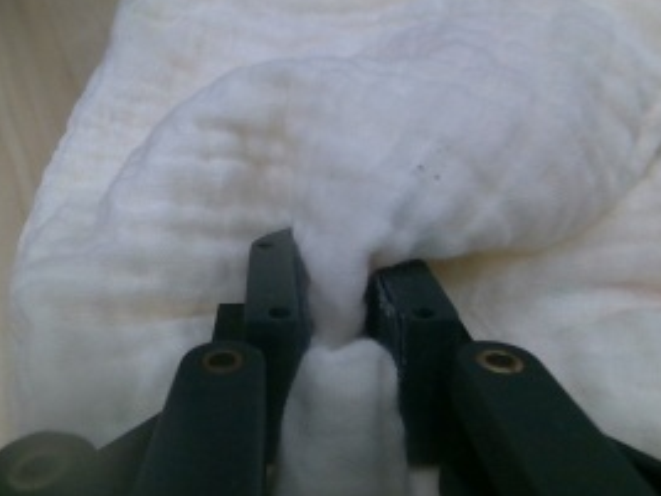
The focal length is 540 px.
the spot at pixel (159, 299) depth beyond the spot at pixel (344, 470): 0.8 inches
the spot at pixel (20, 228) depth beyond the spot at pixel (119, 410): 1.7 inches
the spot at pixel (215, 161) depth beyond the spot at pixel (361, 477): 1.1 inches
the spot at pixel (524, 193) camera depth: 3.8 inches
